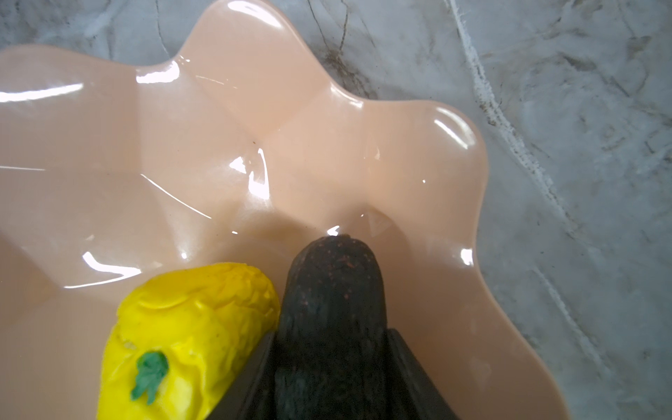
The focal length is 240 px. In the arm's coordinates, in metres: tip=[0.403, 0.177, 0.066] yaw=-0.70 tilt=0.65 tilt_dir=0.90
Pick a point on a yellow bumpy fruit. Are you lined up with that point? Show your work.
Yellow bumpy fruit: at (189, 328)
Going straight down, the gripper lands at: (332, 343)
Offset right in the picture ≈ -0.050 m
Offset up in the picture ≈ 0.009 m
Picture right, in the arm's axes = (cos(yaw), sin(yaw)) = (cos(-0.70), sin(-0.70)) = (0.765, -0.644)
Picture up, in the arm's axes = (-sin(yaw), cos(yaw)) = (0.644, 0.765)
Move = offset right * picture right + offset up * picture up = -0.050 * (0.765, -0.644) + 0.009 * (0.644, 0.765) = (-0.032, 0.039) m
Goal = tip + move = (0.403, 0.177) + (-0.032, 0.039) = (0.371, 0.216) m
Length of the move = sqrt((-0.032)^2 + 0.039^2) = 0.050 m
Lined up (within 0.02 m)? 0.050 >= 0.02, so no
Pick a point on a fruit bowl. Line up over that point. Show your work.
Fruit bowl: at (218, 145)
Going straight down, the gripper lands at: (332, 343)
Offset right in the picture ≈ -0.064 m
Offset up in the picture ≈ 0.087 m
Picture right, in the arm's axes = (cos(yaw), sin(yaw)) = (cos(-0.70), sin(-0.70)) = (0.765, -0.644)
Picture up, in the arm's axes = (-sin(yaw), cos(yaw)) = (0.644, 0.765)
Move = offset right * picture right + offset up * picture up = -0.064 * (0.765, -0.644) + 0.087 * (0.644, 0.765) = (0.007, 0.108) m
Goal = tip + move = (0.403, 0.177) + (0.007, 0.108) = (0.410, 0.285) m
Length of the move = sqrt(0.007^2 + 0.108^2) = 0.108 m
Lined up to begin with (within 0.02 m)? 0.108 >= 0.02, so no
